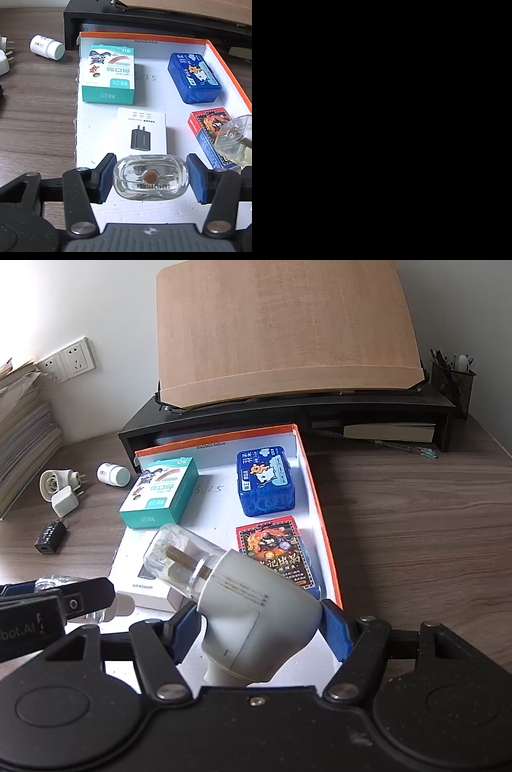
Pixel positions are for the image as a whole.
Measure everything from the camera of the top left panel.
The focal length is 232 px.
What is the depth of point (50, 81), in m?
0.328
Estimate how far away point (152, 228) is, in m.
0.061
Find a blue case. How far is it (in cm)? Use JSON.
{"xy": [194, 76], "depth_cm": 33.9}
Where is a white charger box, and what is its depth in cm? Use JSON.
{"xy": [141, 133], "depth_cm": 25.6}
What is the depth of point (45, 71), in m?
0.341
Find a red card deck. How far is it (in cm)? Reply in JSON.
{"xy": [207, 129], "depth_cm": 28.7}
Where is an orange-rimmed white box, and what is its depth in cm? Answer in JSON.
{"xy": [230, 78], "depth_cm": 34.1}
